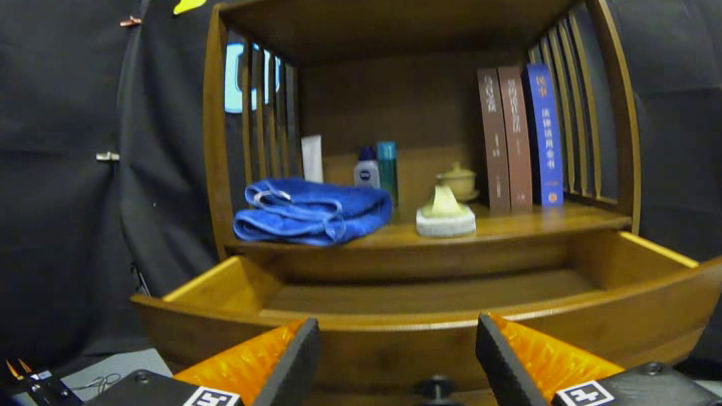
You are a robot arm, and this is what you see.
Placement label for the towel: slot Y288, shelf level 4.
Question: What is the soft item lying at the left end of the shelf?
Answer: It is a blue towel.

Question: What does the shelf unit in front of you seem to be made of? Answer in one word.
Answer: Wood

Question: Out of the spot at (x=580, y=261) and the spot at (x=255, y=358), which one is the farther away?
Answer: spot at (x=580, y=261)

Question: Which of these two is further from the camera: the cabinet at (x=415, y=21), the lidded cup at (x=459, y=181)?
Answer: lidded cup

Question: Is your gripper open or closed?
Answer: My gripper is open.

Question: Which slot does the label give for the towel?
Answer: The label gives slot Y288 for the towel.

